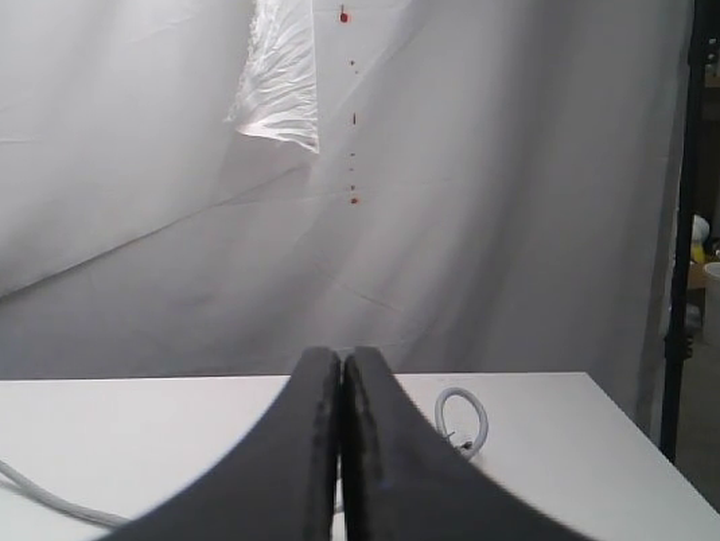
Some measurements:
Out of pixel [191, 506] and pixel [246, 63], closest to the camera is pixel [191, 506].
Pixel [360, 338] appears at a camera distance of 1.01 meters.
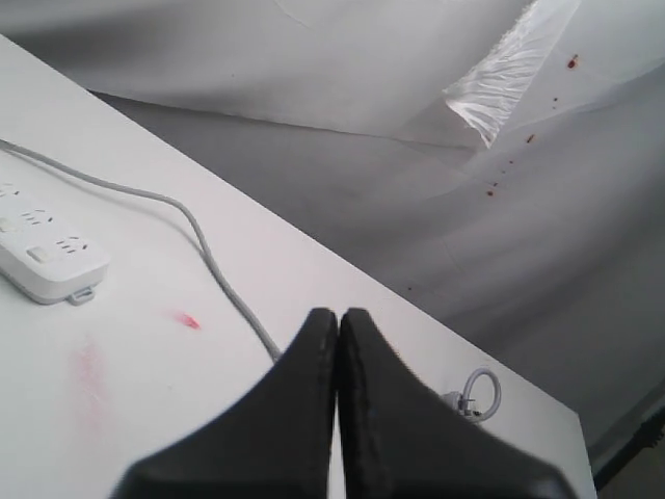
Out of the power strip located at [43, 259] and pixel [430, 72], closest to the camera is the power strip located at [43, 259].
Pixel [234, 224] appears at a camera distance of 0.66 meters.
